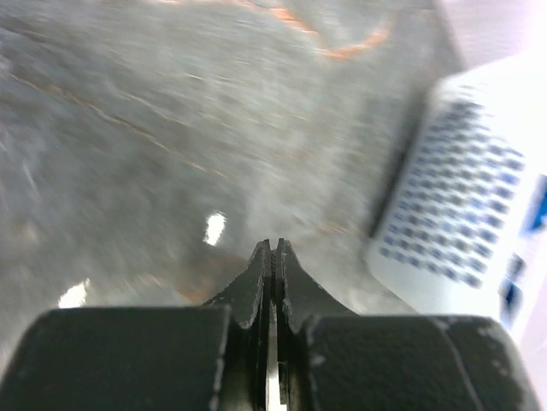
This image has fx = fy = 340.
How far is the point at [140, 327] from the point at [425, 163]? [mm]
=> It comes to 281mm.
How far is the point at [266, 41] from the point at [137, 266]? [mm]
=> It comes to 125mm.
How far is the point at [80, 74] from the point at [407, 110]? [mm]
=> It comes to 256mm.
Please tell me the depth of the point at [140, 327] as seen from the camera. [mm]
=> The camera is 33mm from the point at [140, 327].
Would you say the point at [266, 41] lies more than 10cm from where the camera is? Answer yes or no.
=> Yes
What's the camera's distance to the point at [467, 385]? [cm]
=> The point at [467, 385] sits about 2.9cm away.
